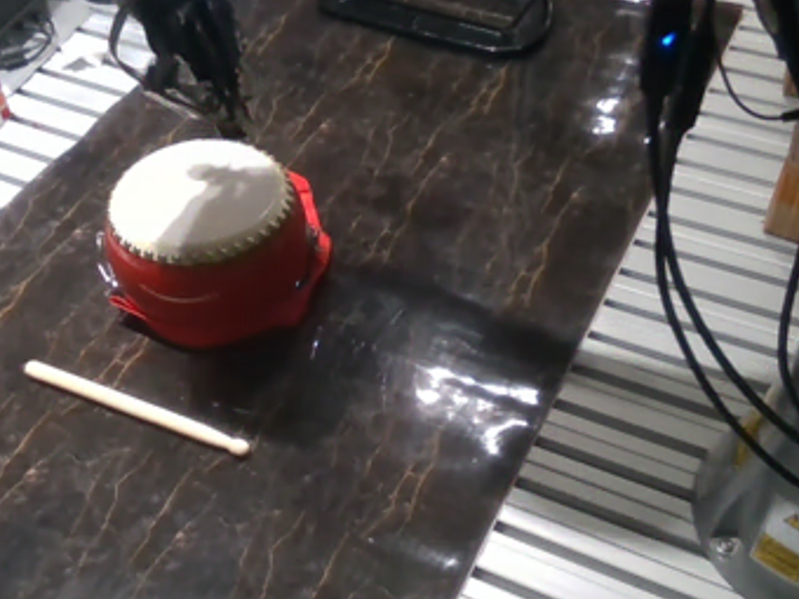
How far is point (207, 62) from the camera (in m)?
0.781
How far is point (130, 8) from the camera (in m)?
0.736
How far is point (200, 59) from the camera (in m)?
0.779
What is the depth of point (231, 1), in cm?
81.8
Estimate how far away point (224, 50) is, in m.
0.802
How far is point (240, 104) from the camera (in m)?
0.839
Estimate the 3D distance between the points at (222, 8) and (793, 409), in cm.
50.0
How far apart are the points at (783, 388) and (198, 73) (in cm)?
46.4
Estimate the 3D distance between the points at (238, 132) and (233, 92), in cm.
3.0
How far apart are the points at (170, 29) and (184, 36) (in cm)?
1.7
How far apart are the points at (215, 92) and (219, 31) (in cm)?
4.4
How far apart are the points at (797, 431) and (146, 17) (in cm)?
51.1
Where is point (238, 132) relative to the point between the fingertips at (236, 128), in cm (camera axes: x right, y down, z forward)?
0.3, 0.6, -1.3
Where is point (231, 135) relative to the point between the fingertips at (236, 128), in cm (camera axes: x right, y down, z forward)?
-0.2, 0.9, -1.7
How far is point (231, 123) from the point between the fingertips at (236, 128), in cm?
1.9
